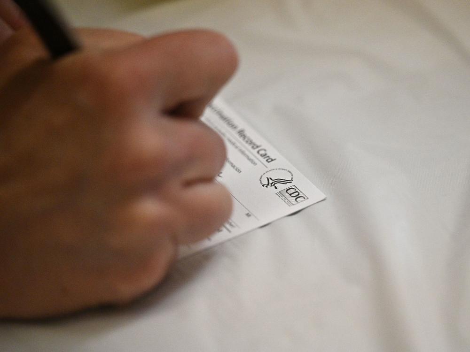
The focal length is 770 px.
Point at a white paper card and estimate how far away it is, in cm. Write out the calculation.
Pixel: (252, 179)
Opposite edges: (218, 99), (265, 224)
Size in pixels = √((265 − 218)² + (224 − 99)²) = 134 px
Physical size ≈ 5.3 cm
Depth = focal length × physical size / size in pixels = 770 × 5.3 / 134 = 30.5 cm
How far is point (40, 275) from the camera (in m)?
0.246
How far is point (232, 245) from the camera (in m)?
0.281
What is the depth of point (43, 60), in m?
0.243
